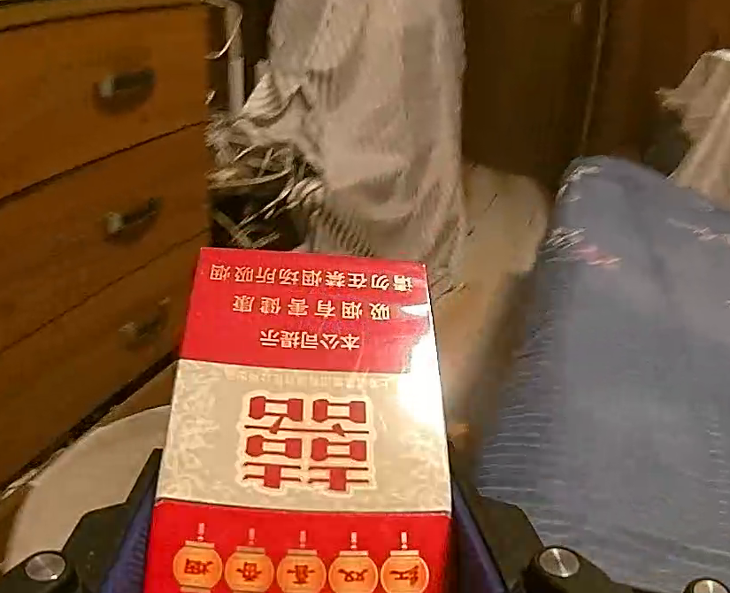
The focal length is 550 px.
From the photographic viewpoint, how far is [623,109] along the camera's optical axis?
1.73 metres

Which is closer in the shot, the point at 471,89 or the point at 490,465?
the point at 490,465

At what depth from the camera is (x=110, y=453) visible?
273 mm

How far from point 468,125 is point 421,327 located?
2467 mm

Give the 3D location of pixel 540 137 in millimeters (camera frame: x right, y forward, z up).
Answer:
(805, 2330, 726)

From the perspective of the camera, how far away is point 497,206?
80.72 inches

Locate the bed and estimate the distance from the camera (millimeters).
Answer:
(636, 364), 460 millimeters

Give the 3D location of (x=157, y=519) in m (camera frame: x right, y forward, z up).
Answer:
(-0.037, 0.087, -0.040)

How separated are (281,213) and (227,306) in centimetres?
83.0

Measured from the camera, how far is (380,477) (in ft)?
0.32

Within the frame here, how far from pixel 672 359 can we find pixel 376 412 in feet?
1.57

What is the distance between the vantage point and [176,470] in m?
0.09

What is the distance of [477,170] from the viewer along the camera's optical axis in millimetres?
2408

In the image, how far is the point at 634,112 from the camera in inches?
67.72

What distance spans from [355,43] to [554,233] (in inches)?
24.72

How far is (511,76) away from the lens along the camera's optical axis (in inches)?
88.61

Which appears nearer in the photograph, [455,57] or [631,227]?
[631,227]
